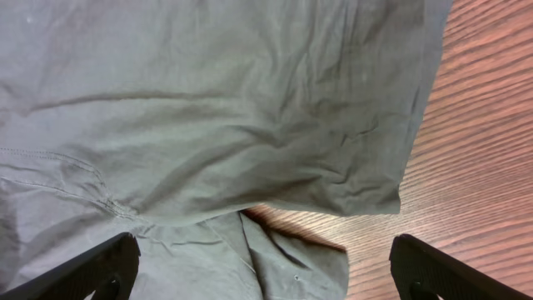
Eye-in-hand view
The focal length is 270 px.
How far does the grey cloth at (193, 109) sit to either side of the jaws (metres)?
Left 0.066 meters.
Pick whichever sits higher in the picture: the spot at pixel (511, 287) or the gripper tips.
The gripper tips.
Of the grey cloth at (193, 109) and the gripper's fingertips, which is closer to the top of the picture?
The grey cloth at (193, 109).
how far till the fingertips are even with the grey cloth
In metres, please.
0.170 meters.
